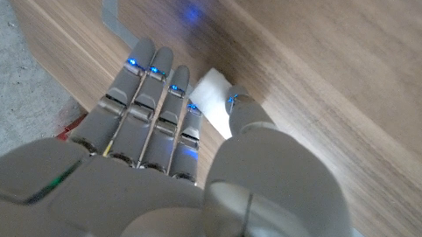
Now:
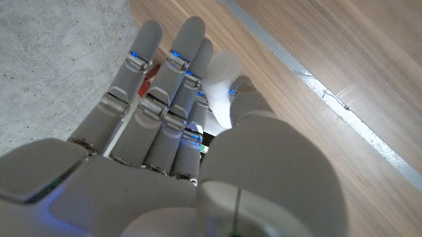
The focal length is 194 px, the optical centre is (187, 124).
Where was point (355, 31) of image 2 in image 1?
[275, 68]
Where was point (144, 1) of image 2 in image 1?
[38, 37]
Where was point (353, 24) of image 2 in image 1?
[271, 58]
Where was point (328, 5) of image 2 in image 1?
[237, 32]
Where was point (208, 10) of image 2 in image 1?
[106, 46]
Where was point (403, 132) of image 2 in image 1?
[355, 200]
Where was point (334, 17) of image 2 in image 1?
[248, 49]
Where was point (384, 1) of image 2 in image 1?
[305, 23]
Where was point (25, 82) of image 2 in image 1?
out of view
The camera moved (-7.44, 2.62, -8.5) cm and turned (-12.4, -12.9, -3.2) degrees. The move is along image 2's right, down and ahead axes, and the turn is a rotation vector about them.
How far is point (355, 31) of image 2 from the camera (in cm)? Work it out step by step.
In image 1: (275, 68)
Lens distortion: small, but non-square pixels can throw off triangulation
Estimated depth ≈ 19.4 cm
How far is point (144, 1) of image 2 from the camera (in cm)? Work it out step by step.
In image 1: (38, 37)
Lens distortion: small, but non-square pixels can throw off triangulation
Estimated depth ≈ 43.2 cm
